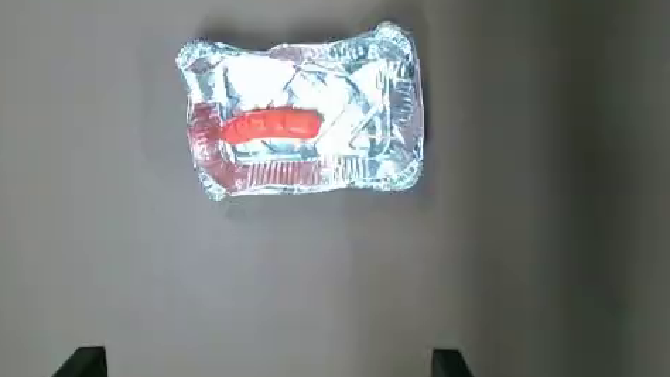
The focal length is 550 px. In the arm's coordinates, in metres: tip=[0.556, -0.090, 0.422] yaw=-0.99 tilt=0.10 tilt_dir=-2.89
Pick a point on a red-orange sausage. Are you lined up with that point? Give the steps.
Red-orange sausage: at (281, 122)
Where the gripper would land: (314, 138)
Error right in the image ≈ -0.033 m
Error up in the image ≈ 0.018 m
Image right, in the arm's axes = (cos(yaw), sin(yaw)) = (cos(-0.99), sin(-0.99)) = (0.549, -0.836)
Image up, in the arm's axes = (-sin(yaw), cos(yaw)) = (0.836, 0.549)
Move = error right × image right + error up × image up = -0.033 × (0.549, -0.836) + 0.018 × (0.836, 0.549) = (-0.003, 0.037) m
Goal = tip + move = (0.556, -0.090) + (-0.003, 0.037) = (0.553, -0.053) m
Distance to move = √((-0.003)² + 0.037²) = 0.037 m
Lined up (within 0.02 m)? 0.037 ≥ 0.02, so no
